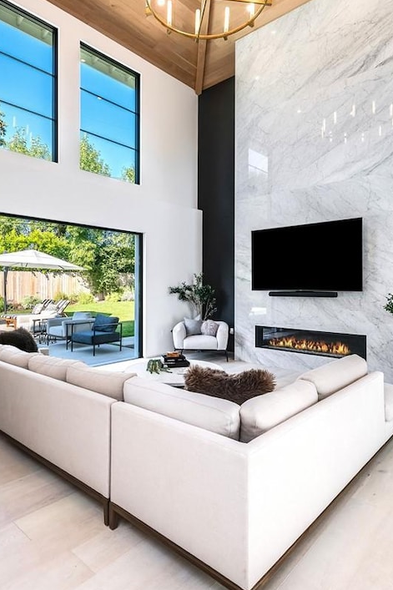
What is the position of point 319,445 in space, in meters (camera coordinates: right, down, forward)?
(0.61, 0.74, 1.91)

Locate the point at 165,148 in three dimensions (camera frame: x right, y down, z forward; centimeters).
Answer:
(-59, -280, 715)

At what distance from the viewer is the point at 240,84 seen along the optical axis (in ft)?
21.3

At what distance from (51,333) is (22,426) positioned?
3.38 meters

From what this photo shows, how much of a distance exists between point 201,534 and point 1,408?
2110mm

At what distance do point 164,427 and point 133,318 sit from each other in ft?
16.8

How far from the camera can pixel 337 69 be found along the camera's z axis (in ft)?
17.7

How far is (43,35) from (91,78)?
87 cm

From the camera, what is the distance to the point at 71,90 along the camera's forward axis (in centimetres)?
558

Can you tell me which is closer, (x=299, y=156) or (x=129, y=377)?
(x=129, y=377)

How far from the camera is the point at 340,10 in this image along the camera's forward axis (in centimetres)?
532

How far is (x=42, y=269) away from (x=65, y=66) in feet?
9.99

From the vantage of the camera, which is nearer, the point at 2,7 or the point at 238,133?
the point at 2,7

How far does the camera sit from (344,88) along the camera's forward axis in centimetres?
535

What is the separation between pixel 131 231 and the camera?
649 cm

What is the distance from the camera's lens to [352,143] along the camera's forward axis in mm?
5313

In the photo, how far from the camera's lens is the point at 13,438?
2.91 metres

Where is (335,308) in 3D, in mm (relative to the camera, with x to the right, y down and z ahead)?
(2031, 186, 5586)

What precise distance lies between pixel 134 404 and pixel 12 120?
15.6 ft

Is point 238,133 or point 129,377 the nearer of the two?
point 129,377

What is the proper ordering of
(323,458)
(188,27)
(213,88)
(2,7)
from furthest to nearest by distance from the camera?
1. (213,88)
2. (188,27)
3. (2,7)
4. (323,458)

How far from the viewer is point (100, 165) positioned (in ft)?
20.2

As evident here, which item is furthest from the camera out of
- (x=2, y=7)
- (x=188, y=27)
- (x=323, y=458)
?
(x=188, y=27)
